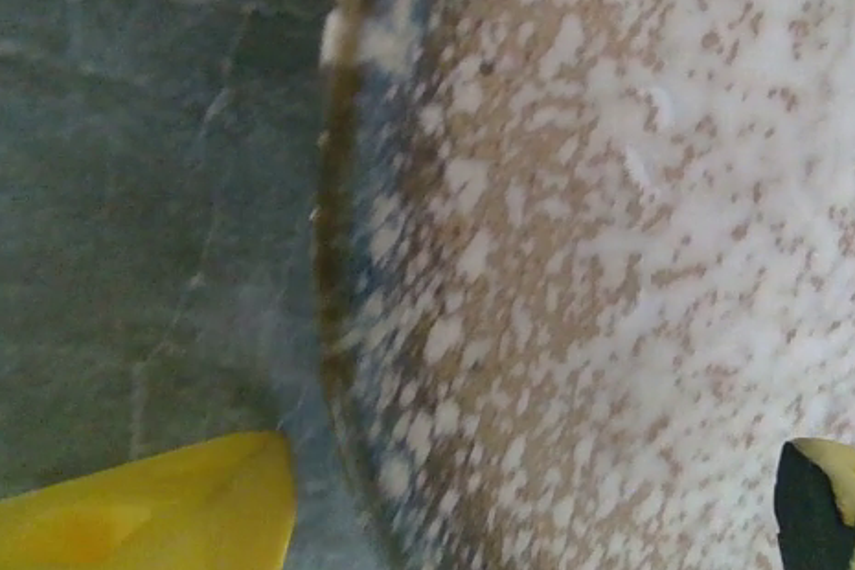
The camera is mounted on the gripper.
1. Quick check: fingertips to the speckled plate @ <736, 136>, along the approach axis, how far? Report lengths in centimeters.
2.0 cm
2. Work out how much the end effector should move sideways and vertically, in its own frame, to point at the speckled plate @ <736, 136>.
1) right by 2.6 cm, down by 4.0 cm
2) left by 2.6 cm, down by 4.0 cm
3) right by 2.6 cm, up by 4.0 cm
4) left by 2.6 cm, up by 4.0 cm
3
